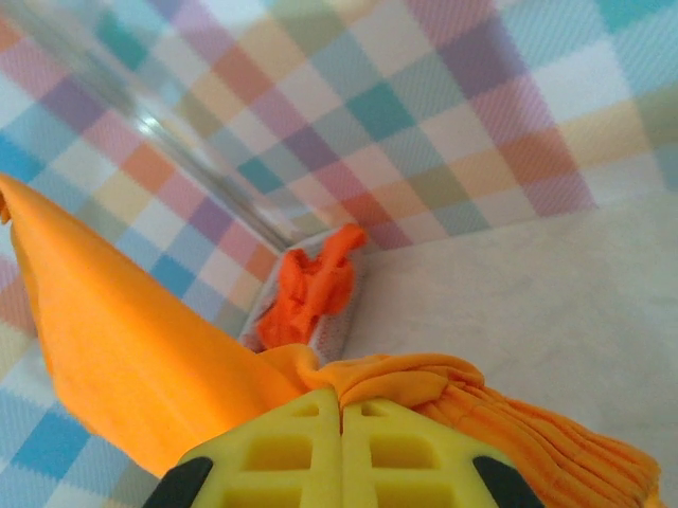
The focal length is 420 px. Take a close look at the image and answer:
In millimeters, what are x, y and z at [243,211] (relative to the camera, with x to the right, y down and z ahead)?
(-221, -108, 1012)

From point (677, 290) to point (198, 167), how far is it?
2.896ft

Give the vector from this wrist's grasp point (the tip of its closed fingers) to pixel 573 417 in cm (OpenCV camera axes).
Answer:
(27.5, 15.2, 38.4)

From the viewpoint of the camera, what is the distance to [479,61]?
0.54 m

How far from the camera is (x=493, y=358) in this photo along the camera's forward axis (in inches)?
23.46

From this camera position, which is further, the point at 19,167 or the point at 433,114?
the point at 19,167

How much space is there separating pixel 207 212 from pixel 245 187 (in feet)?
0.34

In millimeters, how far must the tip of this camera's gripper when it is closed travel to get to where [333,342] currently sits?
713

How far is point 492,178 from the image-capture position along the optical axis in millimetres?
678

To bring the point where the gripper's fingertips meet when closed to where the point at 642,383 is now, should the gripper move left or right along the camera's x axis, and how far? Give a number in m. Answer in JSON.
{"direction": "right", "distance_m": 0.338}

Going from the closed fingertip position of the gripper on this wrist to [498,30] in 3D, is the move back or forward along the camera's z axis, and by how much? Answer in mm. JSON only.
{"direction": "forward", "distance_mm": 406}

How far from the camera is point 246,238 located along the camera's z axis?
103.0 cm

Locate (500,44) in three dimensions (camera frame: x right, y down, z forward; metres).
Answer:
(0.206, -0.261, 0.511)

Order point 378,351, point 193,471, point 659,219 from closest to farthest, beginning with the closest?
point 193,471 < point 659,219 < point 378,351

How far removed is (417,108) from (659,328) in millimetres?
423

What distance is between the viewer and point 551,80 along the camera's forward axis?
0.52m

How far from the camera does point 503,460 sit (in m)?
0.06

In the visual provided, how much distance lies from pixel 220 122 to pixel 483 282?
57.8 cm

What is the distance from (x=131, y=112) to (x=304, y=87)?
16.56 inches

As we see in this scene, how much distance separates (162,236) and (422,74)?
612 millimetres

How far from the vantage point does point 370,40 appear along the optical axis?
571 millimetres

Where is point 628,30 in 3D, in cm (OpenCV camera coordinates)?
(32.1, -24.6, 45.0)

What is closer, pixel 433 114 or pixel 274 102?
pixel 433 114

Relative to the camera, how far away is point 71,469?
2.327 ft

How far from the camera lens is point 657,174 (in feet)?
1.85

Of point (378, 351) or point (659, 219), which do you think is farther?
point (378, 351)

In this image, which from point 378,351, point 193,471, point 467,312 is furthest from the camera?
point 378,351
